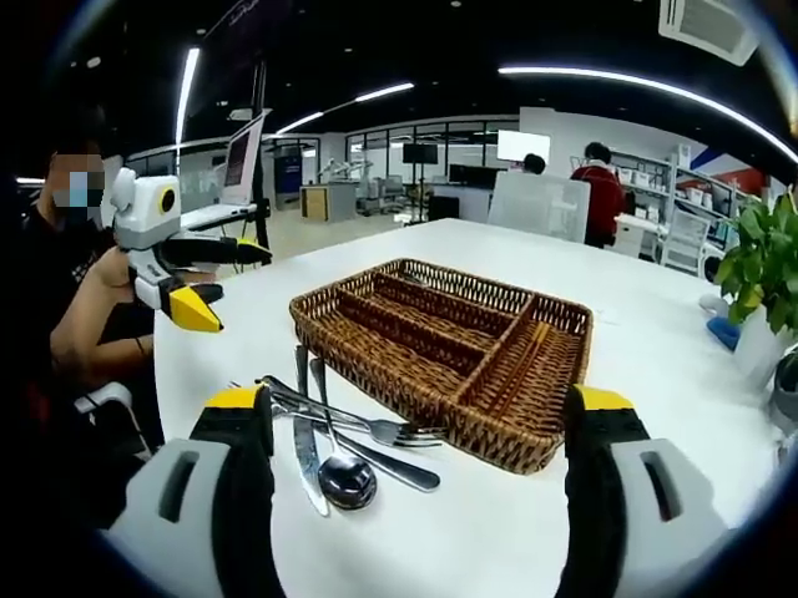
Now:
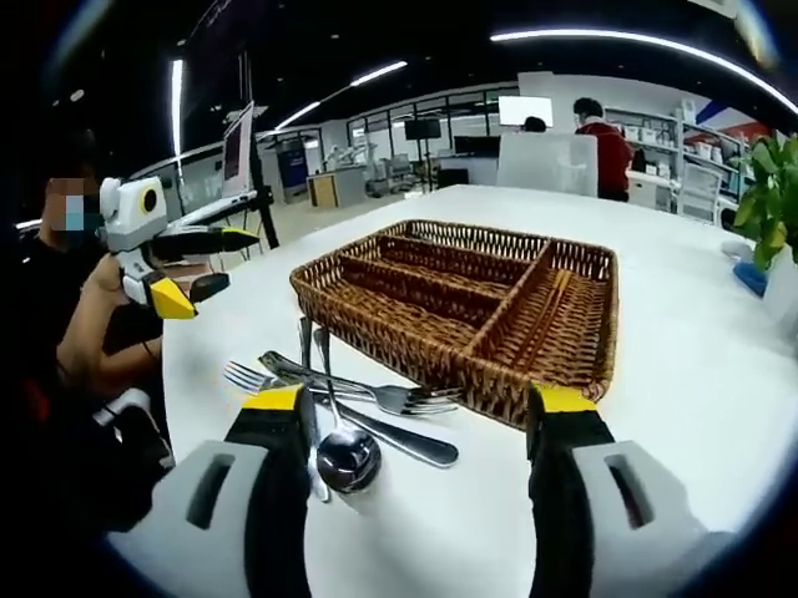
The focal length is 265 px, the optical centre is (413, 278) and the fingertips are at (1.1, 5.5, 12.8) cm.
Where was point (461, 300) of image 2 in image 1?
[449, 348]
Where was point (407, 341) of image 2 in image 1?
[401, 384]
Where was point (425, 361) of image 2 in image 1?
[416, 403]
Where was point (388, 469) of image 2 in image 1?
[381, 491]
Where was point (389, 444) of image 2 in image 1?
[382, 470]
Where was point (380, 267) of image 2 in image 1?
[376, 307]
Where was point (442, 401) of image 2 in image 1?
[428, 437]
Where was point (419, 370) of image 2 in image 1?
[409, 409]
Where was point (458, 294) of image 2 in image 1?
[446, 343]
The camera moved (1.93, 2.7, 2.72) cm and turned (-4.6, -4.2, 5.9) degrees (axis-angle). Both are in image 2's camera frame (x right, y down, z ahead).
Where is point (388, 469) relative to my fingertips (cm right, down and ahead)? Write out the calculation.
Same point in image 1: (381, 491)
Lens distortion: too large to triangulate
Depth ≈ 13.7 cm
Right of the camera ≈ -1.6 cm
Down from the camera ≈ 12.3 cm
Offset = (right, down, depth) - fingertips = (-1.6, 12.3, 13.7) - (1.1, 5.5, 12.8) = (-2.7, 6.8, 0.9) cm
Is that point where the fingertips would close? no
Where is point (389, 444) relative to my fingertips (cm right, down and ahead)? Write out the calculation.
Same point in image 1: (382, 470)
Lens distortion: noticeable, but triangulation still works here
Corrected for the turn = (382, 470) rotated by (4.6, 4.2, -5.9) degrees = (420, 440)
Shift in x = 420 - 389 = 31 px
Pixels from centre = 420 - 413 = 7 px
Depth = (focal length · move right - pixels from centre · move ahead) / shift = (265 · 1.93 - 7 · 2.72) / 31 = (511.45 - 19.04) / 31 = 492.41 / 31 = 15.9 cm
Right of the camera ≈ -1.7 cm
Down from the camera ≈ 11.7 cm
Offset = (right, down, depth) - fingertips = (-1.7, 11.7, 15.9) - (1.1, 5.5, 12.8) = (-2.8, 6.2, 3.1) cm
Is that point where the fingertips would close? no
